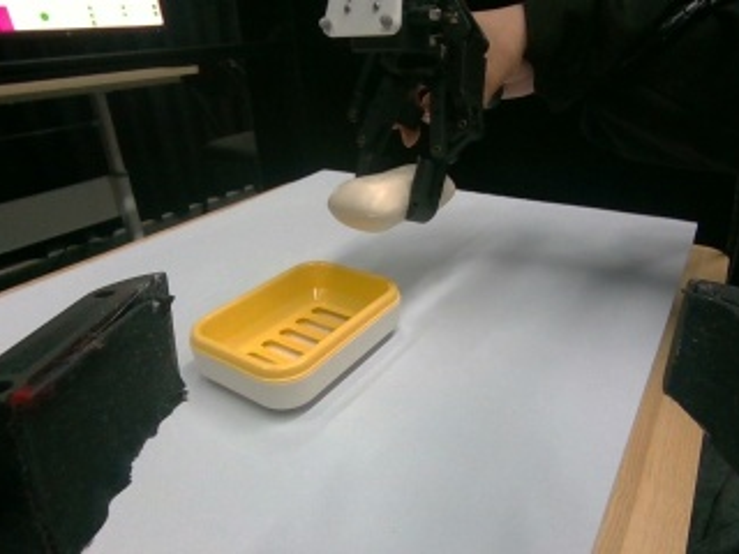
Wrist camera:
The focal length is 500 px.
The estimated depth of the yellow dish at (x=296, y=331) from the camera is 36.0 cm.
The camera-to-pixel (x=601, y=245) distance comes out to 49.2 cm.
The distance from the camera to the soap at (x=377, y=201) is 30.8 cm.
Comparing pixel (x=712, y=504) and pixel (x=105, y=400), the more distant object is pixel (x=712, y=504).
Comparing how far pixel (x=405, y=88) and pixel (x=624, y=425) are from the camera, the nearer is pixel (x=624, y=425).
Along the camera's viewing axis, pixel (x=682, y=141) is 35.7 cm out.
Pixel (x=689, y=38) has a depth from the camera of 33.0 cm.
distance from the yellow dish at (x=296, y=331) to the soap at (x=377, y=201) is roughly 11.5 cm
